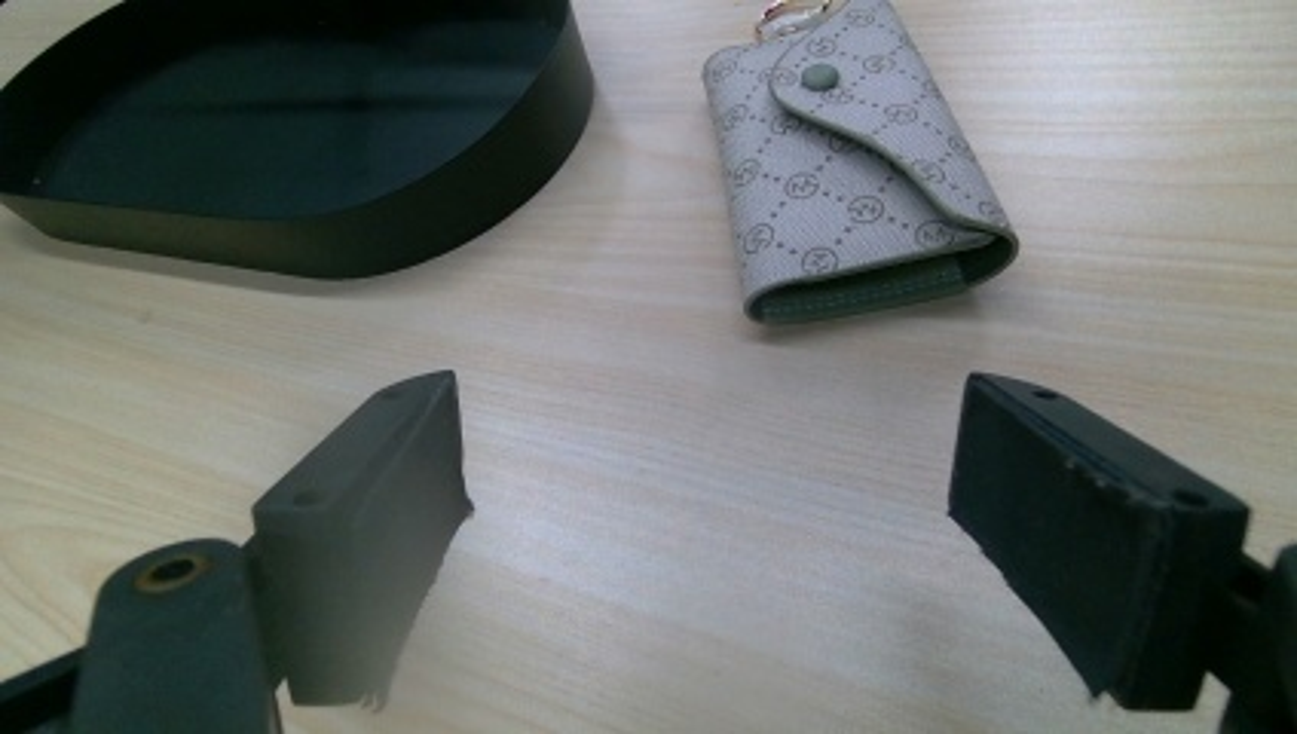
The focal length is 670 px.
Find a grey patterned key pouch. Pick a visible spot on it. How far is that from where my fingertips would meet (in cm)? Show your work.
Where the fingertips would meet: at (700, 405), depth ~ 11.2 cm
Grey patterned key pouch: at (848, 169), depth ~ 17.0 cm
Ahead = object depth - fingertip depth = 17.0 - 11.2 = 5.8 cm
Right of the fingertips ~ 4.3 cm
Down from the fingertips ~ -5.7 cm
Straight-line distance = sqrt(ahead**2 + right**2 + down**2) = sqrt(5.8**2 + 4.3**2 + (-5.7)**2) = 9.2 cm
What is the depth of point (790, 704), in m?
0.129
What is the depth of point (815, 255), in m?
0.162
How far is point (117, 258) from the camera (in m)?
0.266
